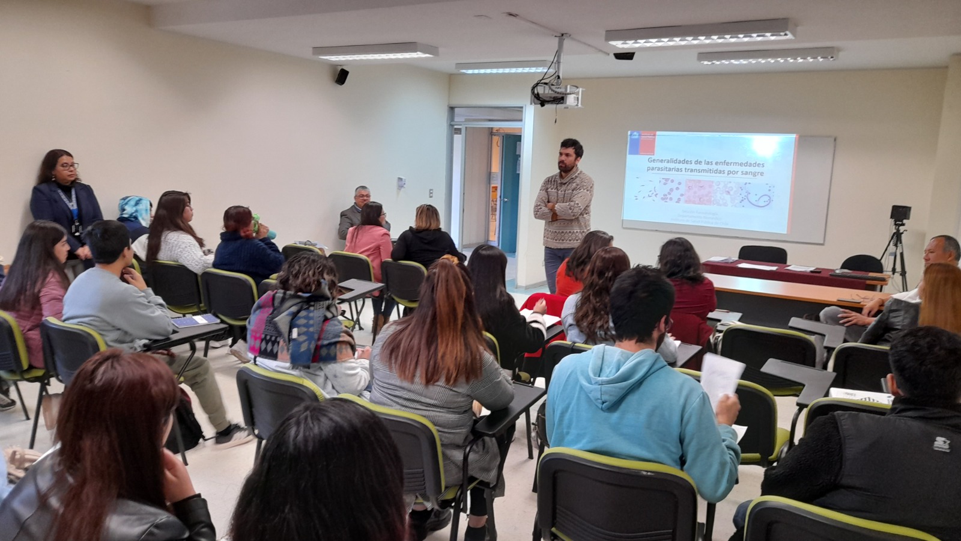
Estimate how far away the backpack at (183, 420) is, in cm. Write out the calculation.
Edges: (187, 393), (172, 451)
Physical size ≈ 22.8 cm
Size in pixels = √((187 − 172)² + (451 − 393)²) = 60 px
Focal length ≈ 650 px
Distance = focal length × physical size ÷ size in pixels = 650 × 22.8 ÷ 60 = 247.0 cm
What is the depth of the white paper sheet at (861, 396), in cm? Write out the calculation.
Edges: (829, 391), (893, 399)
Physical size ≈ 24.9 cm
Size in pixels = √((893 − 829)² + (399 − 391)²) = 64 px
Distance = focal length × physical size ÷ size in pixels = 650 × 24.9 ÷ 64 = 252.9 cm
